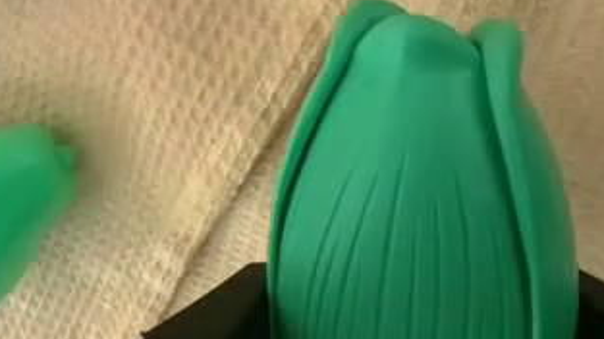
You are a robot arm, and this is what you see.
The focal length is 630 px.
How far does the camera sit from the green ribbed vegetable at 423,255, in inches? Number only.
3.0
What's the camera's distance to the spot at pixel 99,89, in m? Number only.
0.145
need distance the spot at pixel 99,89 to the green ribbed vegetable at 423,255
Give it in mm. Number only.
96
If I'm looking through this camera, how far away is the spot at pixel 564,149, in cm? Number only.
12.0
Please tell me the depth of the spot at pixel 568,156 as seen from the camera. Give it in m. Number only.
0.120
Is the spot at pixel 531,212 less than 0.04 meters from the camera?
no
